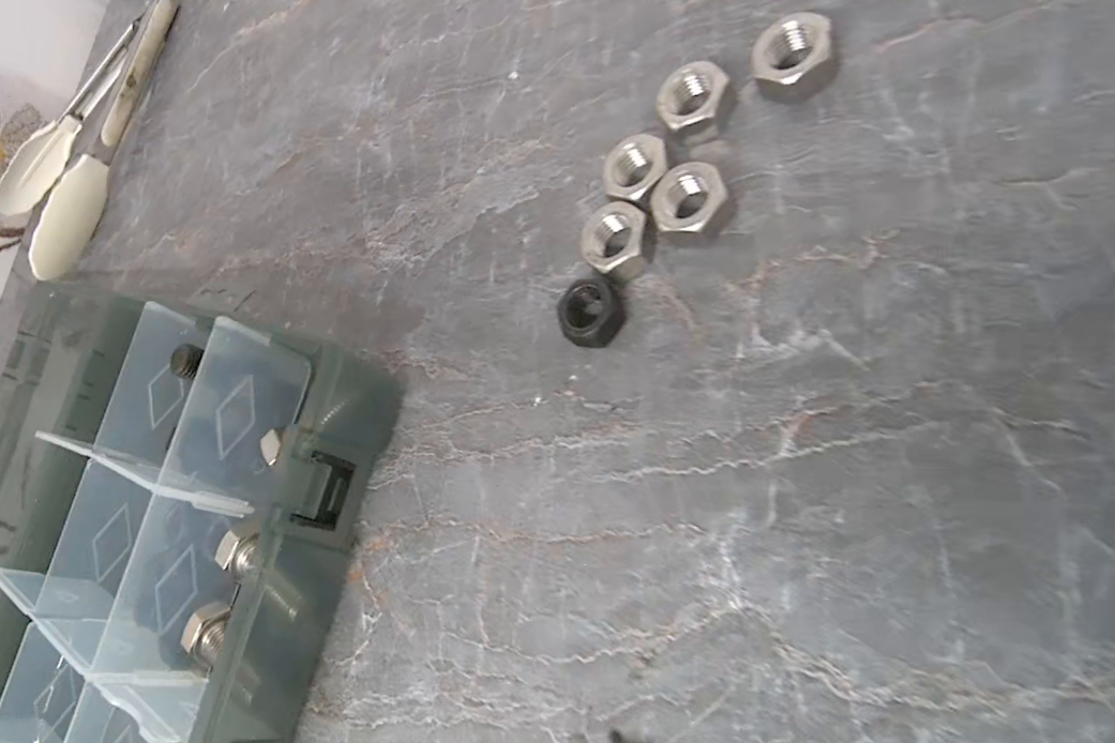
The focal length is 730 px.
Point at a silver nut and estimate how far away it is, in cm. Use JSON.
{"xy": [798, 47], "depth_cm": 24.2}
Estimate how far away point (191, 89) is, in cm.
52.0
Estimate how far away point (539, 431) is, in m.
0.27
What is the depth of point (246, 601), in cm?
26.3
